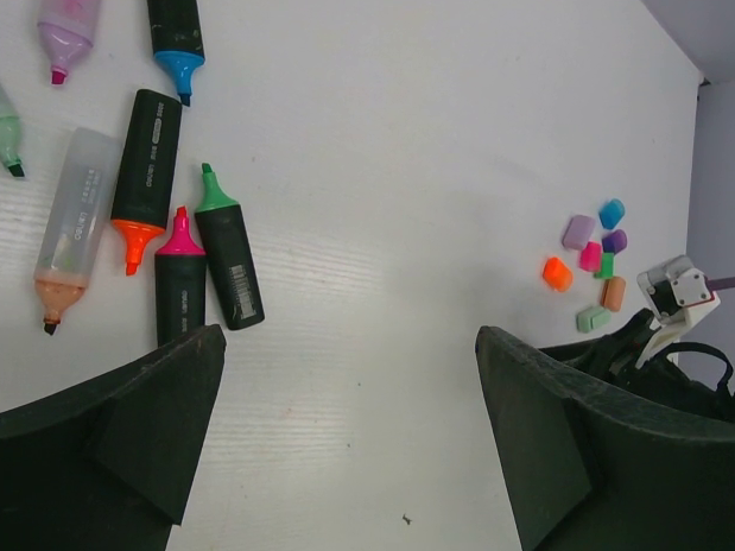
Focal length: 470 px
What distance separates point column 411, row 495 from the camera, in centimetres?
Around 37.4 cm
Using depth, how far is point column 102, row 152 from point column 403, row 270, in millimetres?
Around 218 mm
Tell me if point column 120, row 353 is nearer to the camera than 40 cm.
Yes
